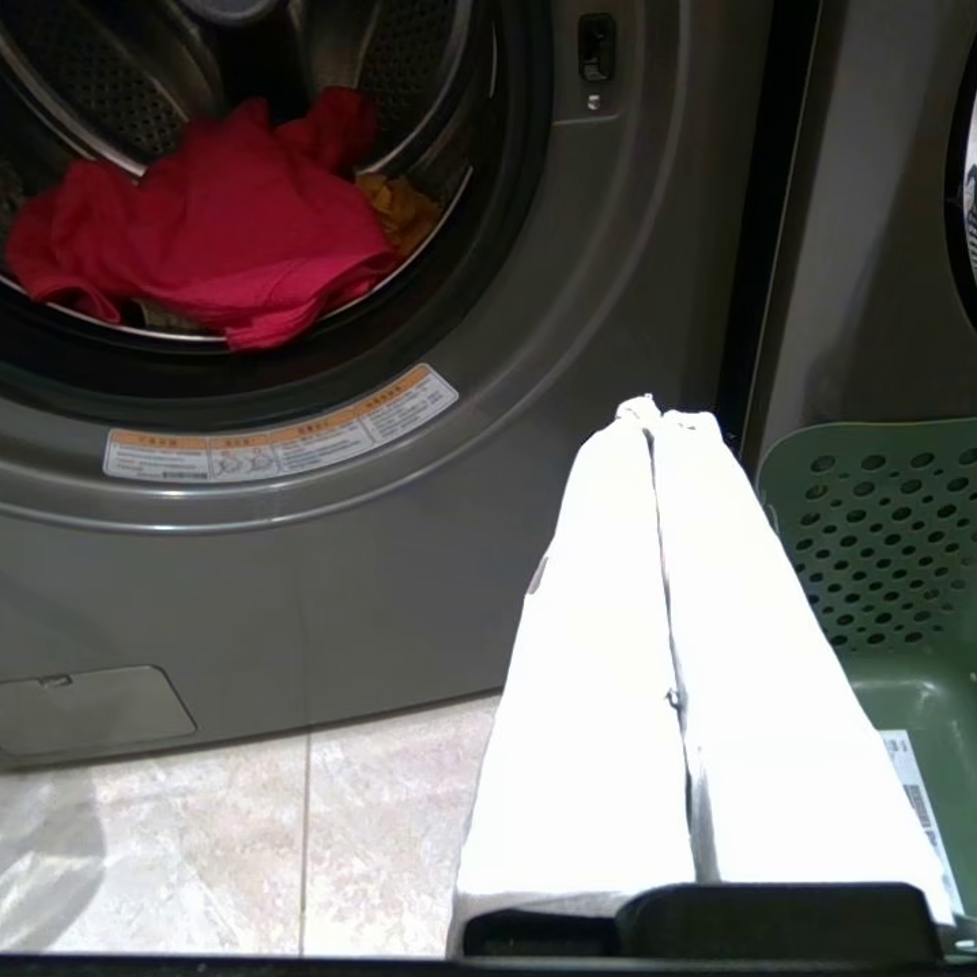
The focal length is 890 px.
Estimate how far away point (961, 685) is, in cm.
82.6
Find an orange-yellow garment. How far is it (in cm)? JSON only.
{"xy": [396, 203], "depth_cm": 70.3}
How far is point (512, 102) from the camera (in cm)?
49.4
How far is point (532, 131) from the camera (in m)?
0.51
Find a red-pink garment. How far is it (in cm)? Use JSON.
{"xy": [207, 226], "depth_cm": 61.9}
